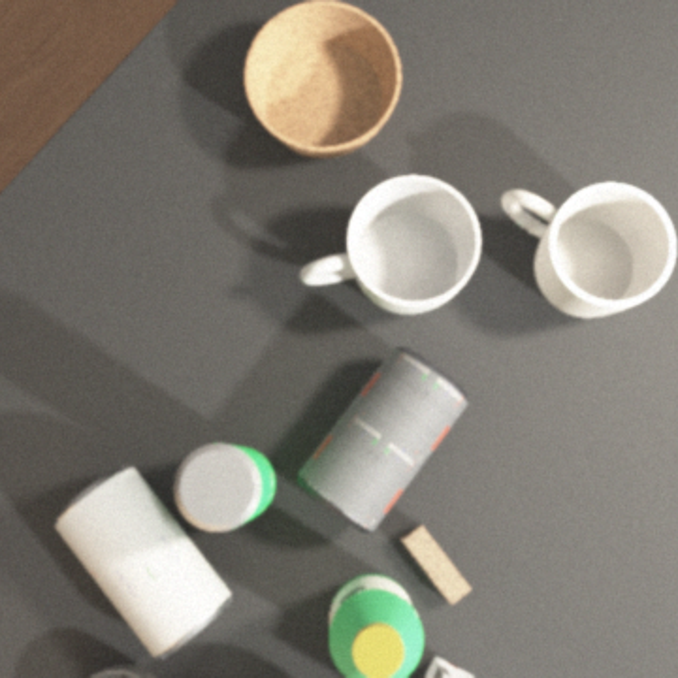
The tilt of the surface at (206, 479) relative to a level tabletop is 0 deg.
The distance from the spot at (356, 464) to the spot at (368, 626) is 12 cm.
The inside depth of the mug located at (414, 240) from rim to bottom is 7 cm.
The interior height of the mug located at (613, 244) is 8 cm.
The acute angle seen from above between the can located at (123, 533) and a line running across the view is 51 deg.
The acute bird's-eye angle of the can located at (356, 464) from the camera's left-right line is 52 deg.
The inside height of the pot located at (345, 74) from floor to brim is 5 cm.
